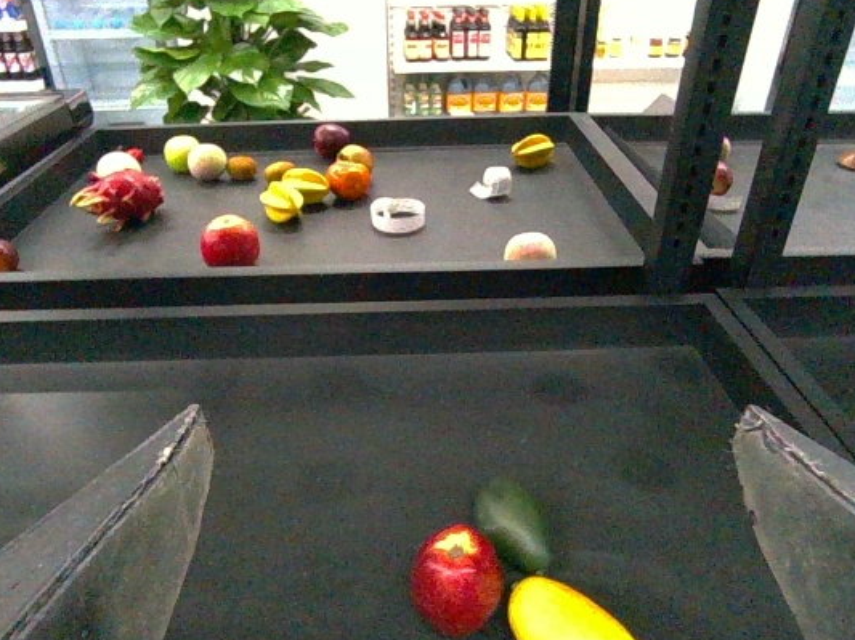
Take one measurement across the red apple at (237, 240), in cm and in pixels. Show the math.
Physical span ≈ 9.0 cm
Endpoints: (201, 240), (259, 240)
Span in pixels = 259 − 201 = 58 px
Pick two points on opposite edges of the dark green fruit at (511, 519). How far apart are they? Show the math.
Physical span ≈ 8.6 cm
Endpoints: (486, 486), (547, 565)
Span in pixels = √((547 − 486)² + (565 − 486)²) = 100 px
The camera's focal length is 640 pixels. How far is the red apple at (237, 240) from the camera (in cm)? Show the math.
Depth = focal length × physical span / span in pixels = 640 × 9.0 / 58 = 99.3 cm
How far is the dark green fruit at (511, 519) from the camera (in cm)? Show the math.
Depth = focal length × physical span / span in pixels = 640 × 8.6 / 100 = 55.0 cm
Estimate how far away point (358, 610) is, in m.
0.53
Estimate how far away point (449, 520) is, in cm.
61.1
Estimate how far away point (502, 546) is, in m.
0.57
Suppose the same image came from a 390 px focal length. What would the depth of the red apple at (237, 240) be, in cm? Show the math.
Depth = focal length × physical span / span in pixels = 390 × 9.0 / 58 = 60.5 cm
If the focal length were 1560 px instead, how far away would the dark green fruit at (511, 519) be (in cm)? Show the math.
Depth = focal length × physical span / span in pixels = 1560 × 8.6 / 100 = 134.2 cm
